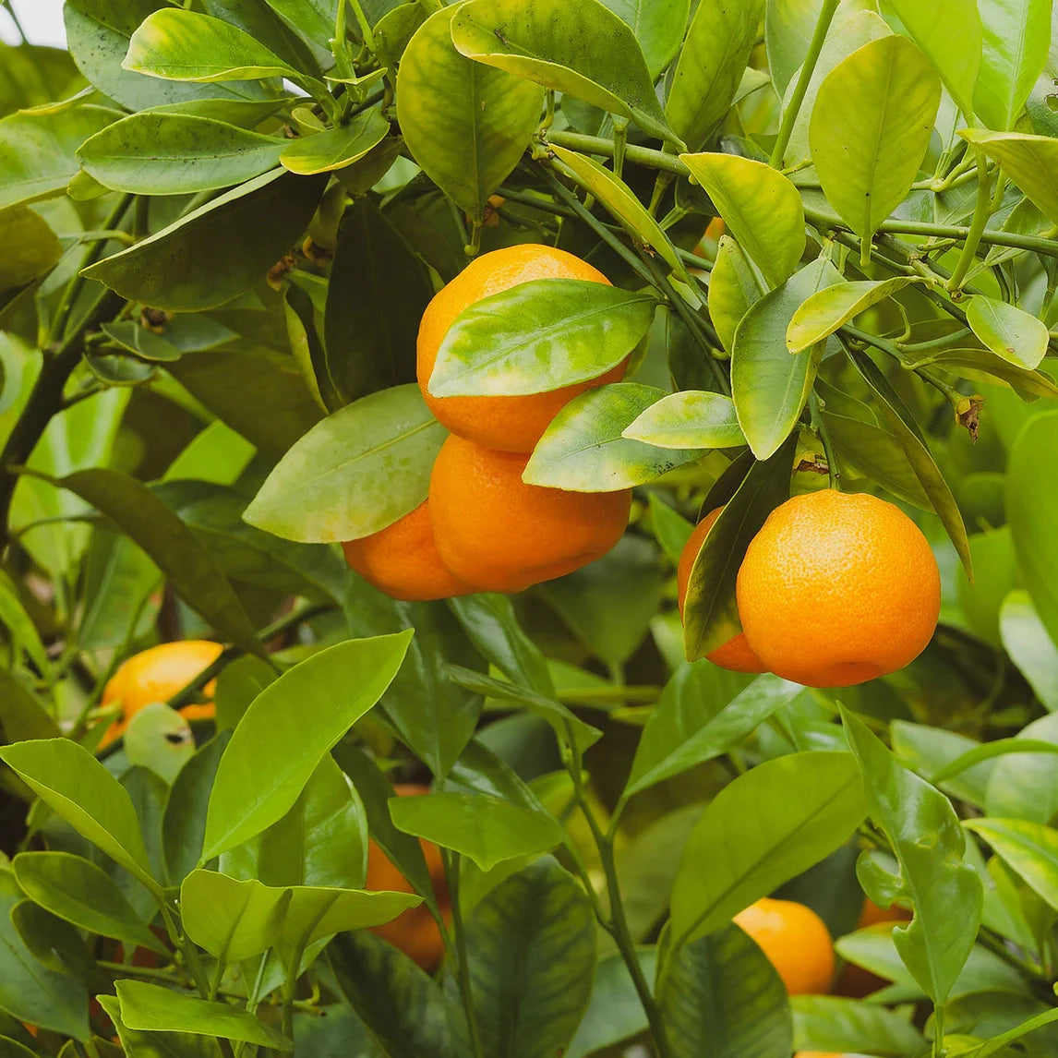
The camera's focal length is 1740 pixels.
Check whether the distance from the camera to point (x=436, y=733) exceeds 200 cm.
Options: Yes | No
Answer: No
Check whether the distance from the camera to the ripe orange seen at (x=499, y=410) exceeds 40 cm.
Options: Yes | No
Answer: Yes
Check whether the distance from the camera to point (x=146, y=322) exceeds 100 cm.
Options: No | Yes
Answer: No
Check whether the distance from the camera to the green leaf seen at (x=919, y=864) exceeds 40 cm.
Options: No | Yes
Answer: Yes
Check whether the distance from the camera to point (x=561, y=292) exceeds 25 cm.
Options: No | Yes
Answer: Yes
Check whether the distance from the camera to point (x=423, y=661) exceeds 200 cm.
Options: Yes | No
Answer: No
